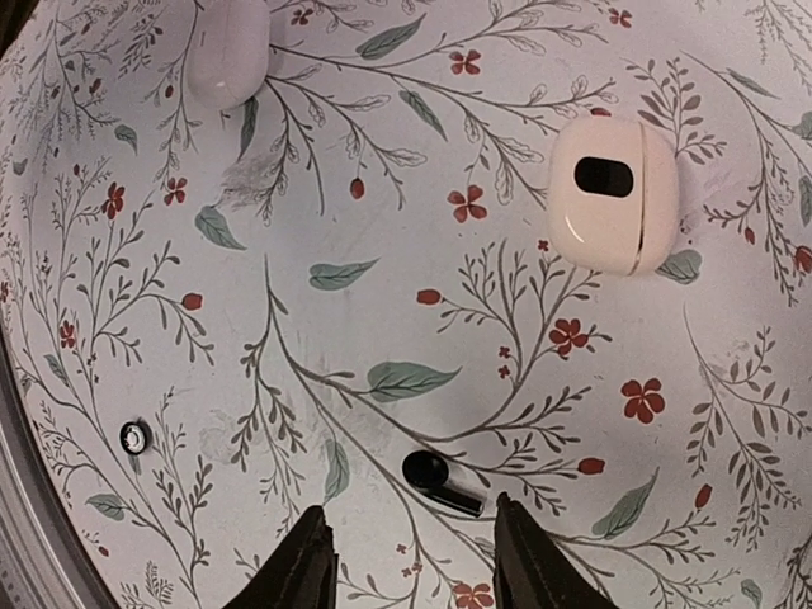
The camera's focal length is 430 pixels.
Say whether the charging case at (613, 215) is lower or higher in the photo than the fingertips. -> higher
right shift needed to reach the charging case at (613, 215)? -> yep
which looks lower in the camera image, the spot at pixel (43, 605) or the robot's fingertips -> the spot at pixel (43, 605)
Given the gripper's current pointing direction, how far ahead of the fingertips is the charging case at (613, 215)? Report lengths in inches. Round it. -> 2 in
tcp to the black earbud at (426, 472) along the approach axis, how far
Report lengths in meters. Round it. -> 0.04 m
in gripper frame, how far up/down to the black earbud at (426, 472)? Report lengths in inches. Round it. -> 1 in down
